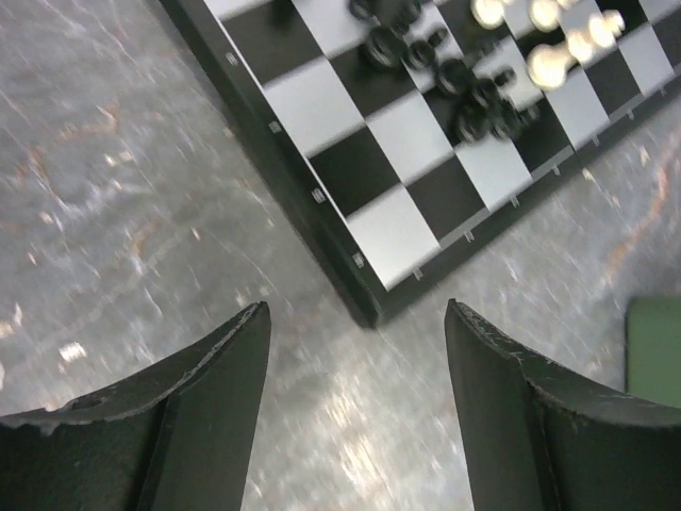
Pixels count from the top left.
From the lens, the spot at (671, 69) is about 26.2 cm away.
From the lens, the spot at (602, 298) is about 25.2 cm away.
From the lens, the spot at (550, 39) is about 23.0 cm away.
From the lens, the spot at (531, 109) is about 22.6 cm away.
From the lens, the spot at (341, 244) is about 19.1 cm away.
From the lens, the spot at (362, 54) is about 20.1 cm away.
